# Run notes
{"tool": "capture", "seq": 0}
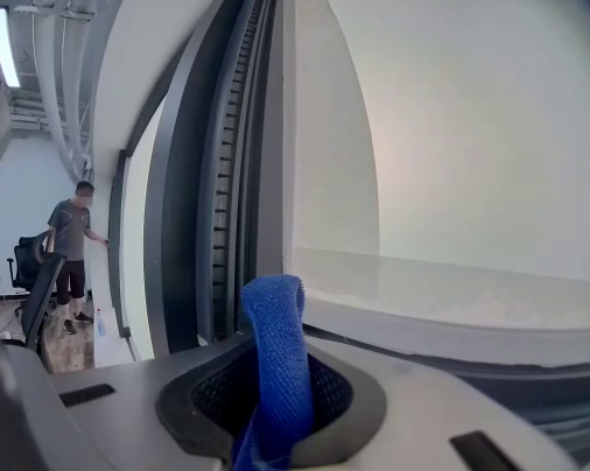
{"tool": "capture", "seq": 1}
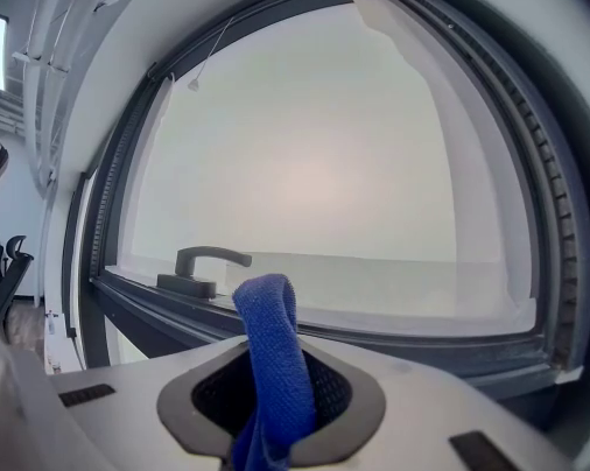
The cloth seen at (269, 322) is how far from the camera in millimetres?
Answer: Around 74 millimeters.
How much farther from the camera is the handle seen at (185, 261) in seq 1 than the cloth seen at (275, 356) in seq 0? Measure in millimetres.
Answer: 147 millimeters.
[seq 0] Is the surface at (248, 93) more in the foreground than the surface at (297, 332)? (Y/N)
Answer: N.
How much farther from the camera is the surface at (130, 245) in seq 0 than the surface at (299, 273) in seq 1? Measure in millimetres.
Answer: 673 millimeters.
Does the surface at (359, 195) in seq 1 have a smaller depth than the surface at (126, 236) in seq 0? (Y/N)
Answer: Y.
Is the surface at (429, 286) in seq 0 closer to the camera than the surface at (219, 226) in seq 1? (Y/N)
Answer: Y.
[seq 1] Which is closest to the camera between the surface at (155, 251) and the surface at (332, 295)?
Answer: The surface at (332, 295).
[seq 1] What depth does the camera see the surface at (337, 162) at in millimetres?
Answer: Around 191 millimeters.
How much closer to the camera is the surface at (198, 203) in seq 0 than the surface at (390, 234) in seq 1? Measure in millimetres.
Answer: 23 millimeters.
